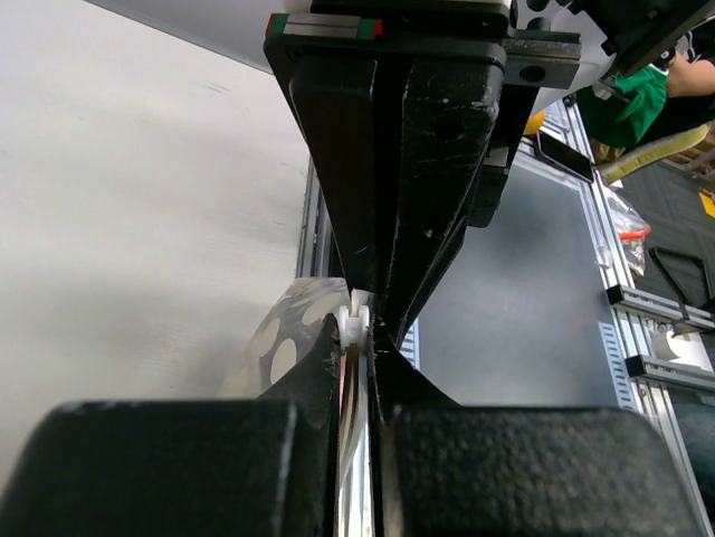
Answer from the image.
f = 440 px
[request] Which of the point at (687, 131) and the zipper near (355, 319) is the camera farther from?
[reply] The point at (687, 131)
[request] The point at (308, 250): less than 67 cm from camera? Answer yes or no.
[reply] Yes
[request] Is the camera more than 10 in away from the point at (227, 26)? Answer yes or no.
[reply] Yes
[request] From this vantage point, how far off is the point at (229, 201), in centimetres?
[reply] 49.9 cm
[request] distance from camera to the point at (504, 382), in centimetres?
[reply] 55.6 cm
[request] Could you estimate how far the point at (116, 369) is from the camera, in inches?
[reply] 14.8 in
